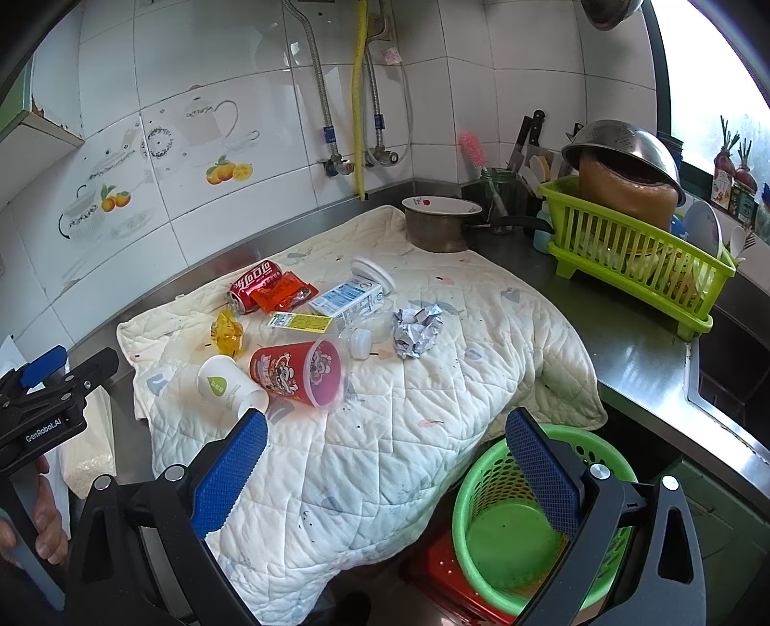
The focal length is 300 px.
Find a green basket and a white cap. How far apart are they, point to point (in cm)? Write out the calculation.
Green basket: pixel (506, 544), depth ~ 42.3 cm
White cap: pixel (362, 337), depth ~ 39.0 cm
Difference across the image ~ 48.4 cm
Depth difference = 42.3 - 39.0 = 3.3 cm
Straight-line distance = sqrt(difference across the image**2 + depth difference**2) = sqrt(48.4**2 + 3.3**2) = 48.5 cm
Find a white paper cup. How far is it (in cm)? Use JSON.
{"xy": [225, 385], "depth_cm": 32.0}
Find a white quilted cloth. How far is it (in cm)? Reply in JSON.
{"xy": [343, 488], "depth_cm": 27.1}
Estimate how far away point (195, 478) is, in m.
0.066
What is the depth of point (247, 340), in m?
0.478
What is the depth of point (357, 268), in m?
0.483
